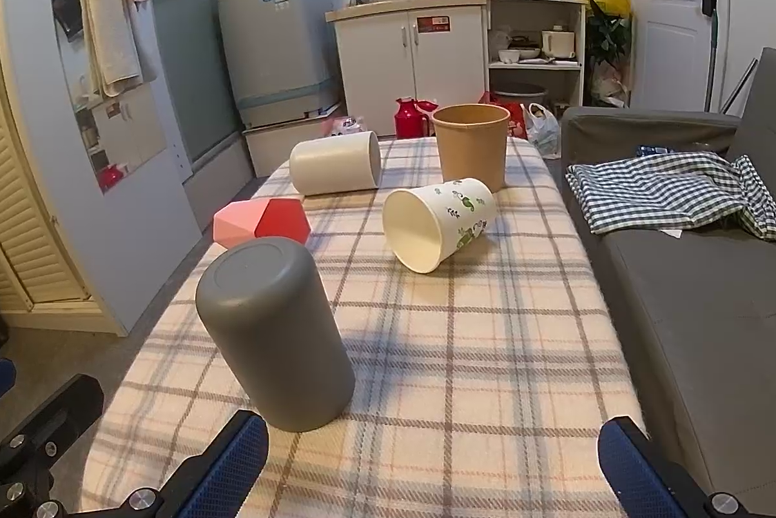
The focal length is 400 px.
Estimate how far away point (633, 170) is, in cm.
84.1
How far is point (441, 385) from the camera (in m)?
0.24
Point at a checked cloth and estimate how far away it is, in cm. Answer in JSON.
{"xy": [673, 189], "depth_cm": 75.7}
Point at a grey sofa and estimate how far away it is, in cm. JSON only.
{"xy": [756, 320], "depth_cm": 50.9}
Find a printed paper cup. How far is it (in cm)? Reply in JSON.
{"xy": [438, 222], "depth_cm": 29.1}
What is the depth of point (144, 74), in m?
0.94
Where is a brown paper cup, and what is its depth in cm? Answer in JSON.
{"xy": [474, 142], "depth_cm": 38.7}
